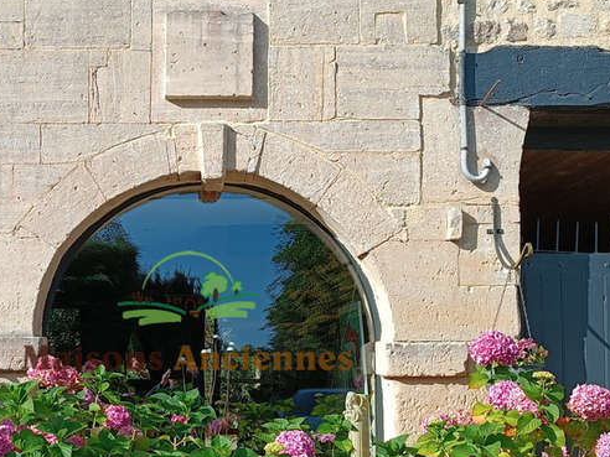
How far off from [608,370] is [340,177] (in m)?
1.48

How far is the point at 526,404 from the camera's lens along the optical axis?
263 cm

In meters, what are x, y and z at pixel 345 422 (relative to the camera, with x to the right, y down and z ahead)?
(0.13, 0.65, 2.93)

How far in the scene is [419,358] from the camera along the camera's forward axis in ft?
12.5

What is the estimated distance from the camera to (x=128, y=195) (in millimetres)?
3769

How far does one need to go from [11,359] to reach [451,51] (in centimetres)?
235

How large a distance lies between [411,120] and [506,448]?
1874 mm

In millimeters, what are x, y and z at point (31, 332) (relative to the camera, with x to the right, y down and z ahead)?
(-1139, 432, 3546)

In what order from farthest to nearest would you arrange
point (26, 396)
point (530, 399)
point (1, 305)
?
point (1, 305), point (530, 399), point (26, 396)

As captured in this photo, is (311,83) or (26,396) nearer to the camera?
(26,396)

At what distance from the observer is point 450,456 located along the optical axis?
7.77 feet

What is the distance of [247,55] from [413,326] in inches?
53.9

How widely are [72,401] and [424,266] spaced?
6.16ft

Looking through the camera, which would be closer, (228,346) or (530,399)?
(530,399)

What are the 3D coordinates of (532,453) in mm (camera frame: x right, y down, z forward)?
(649, 653, 2592)

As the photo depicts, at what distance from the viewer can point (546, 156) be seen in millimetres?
4940

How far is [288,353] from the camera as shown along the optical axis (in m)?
4.22

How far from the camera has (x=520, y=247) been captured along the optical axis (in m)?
4.08

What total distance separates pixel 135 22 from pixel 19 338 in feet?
4.78

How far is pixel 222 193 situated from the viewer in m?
4.12

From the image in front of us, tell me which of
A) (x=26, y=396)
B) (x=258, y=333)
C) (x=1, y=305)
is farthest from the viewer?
(x=258, y=333)

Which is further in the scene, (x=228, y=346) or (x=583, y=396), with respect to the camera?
(x=228, y=346)

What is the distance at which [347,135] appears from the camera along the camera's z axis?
13.0ft
